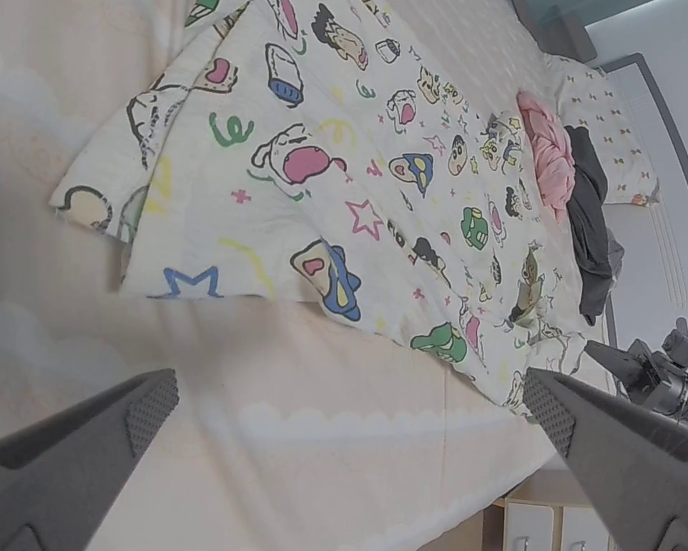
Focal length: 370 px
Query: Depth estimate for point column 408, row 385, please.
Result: 253 millimeters
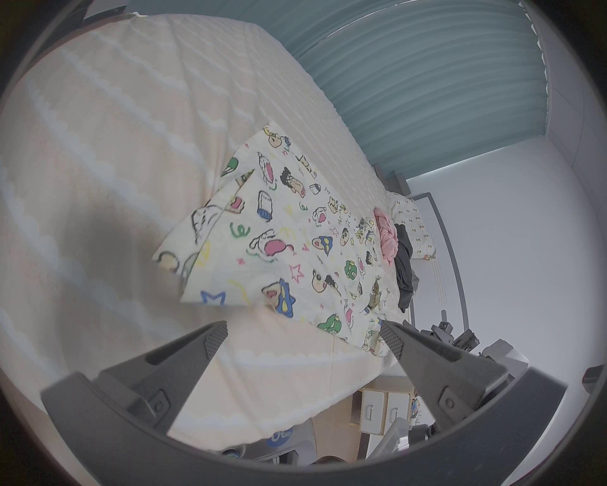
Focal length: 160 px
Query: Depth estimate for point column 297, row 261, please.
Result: 214 millimeters
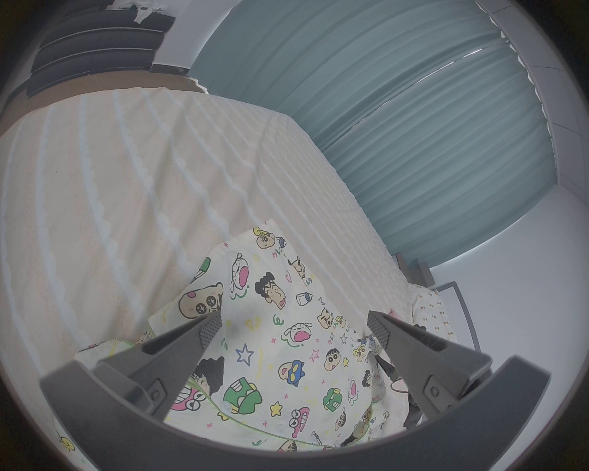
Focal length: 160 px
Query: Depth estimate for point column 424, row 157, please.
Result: 929 millimeters
